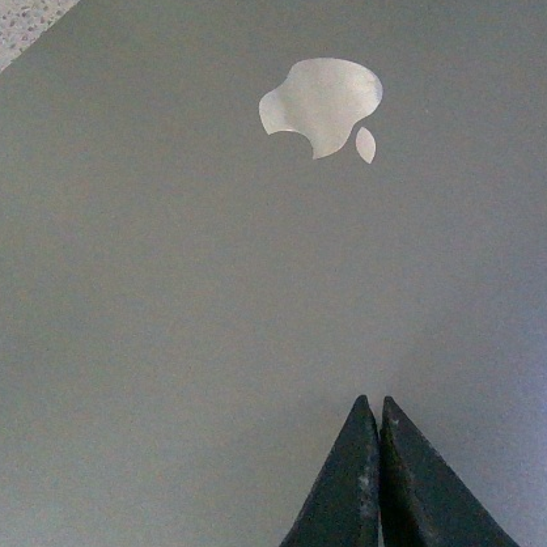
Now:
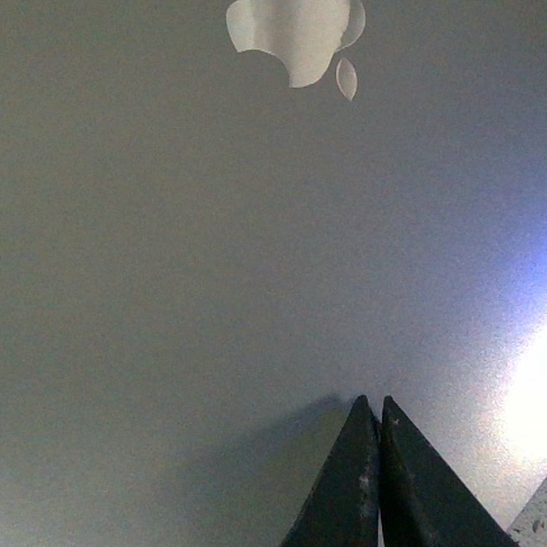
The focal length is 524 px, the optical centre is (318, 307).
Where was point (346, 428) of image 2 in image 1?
on the gripper
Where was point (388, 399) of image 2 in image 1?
on the gripper
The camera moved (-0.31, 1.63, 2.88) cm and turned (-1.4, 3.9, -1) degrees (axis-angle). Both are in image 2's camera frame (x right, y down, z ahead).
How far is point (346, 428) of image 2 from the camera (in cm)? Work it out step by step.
Same point in image 1: it moves with the camera, so can't triangulate
Depth: about 8.4 cm
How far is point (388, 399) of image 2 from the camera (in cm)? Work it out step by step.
Same point in image 1: it moves with the camera, so can't triangulate
Depth: about 9.3 cm
